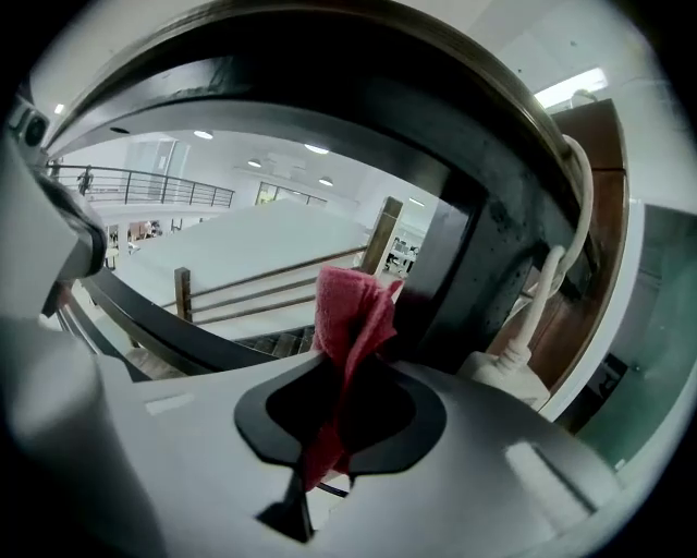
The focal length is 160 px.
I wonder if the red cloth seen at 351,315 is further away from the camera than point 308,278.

no

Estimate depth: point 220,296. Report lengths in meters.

Close to 1.4 metres.

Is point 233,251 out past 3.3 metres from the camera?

no

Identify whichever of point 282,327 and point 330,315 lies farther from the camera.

Point 282,327 is more distant.

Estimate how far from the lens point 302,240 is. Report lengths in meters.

The depth is 1.3 metres.

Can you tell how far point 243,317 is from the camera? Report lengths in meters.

Maybe 1.5 metres.

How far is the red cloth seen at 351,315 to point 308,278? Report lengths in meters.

Roughly 1.3 metres in a straight line.

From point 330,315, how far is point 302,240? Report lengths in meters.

They're about 1.3 metres apart.

